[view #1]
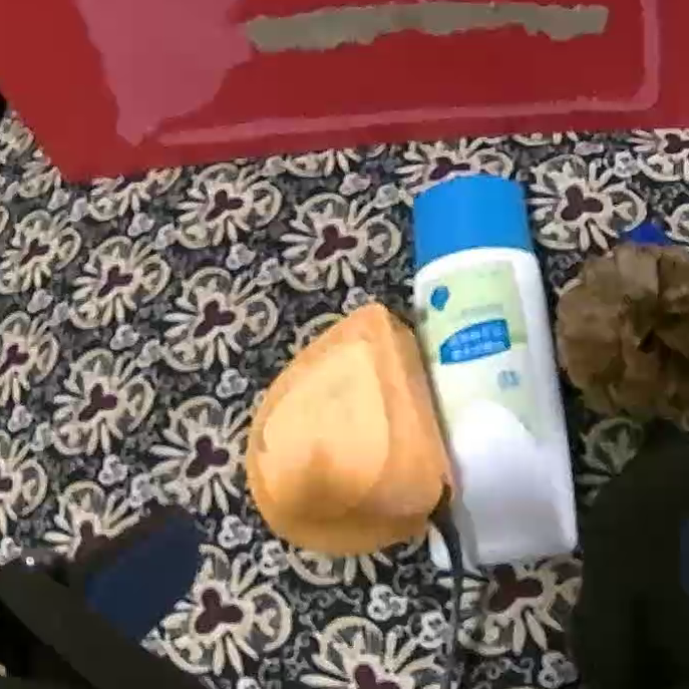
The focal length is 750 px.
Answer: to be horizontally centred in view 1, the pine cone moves left.
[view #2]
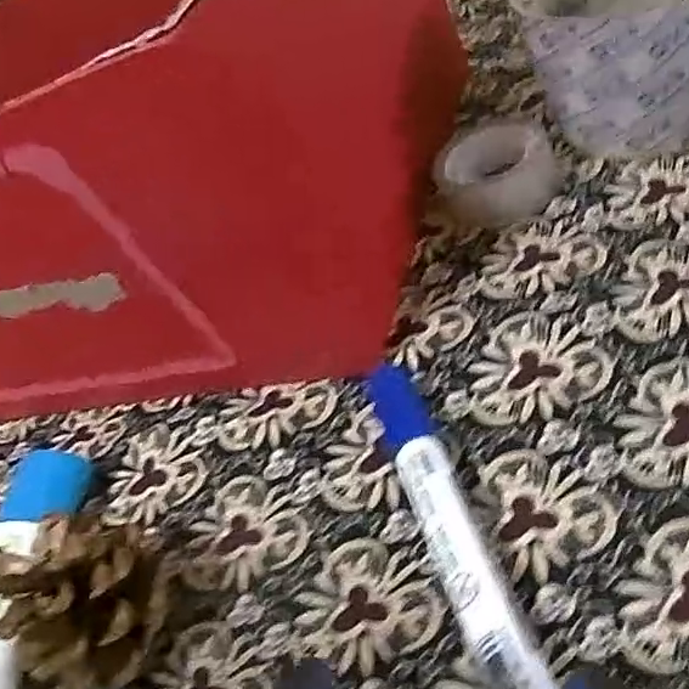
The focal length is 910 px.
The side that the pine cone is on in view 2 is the left.
